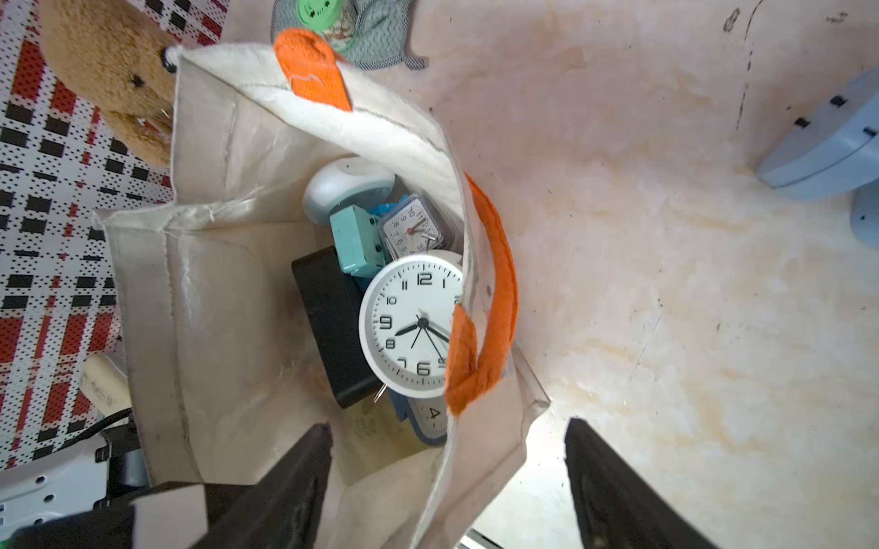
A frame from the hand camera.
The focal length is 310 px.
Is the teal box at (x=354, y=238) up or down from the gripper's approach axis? Down
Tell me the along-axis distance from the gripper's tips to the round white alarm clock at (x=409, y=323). Roughly 13.9 centimetres
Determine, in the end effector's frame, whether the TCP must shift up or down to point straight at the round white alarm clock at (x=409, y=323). Down
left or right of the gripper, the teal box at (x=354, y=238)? Left
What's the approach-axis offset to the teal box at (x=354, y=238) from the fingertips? Roughly 22.7 centimetres
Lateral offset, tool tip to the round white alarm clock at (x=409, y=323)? Left by 2.7 centimetres
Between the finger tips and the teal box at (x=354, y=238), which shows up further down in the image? The finger tips
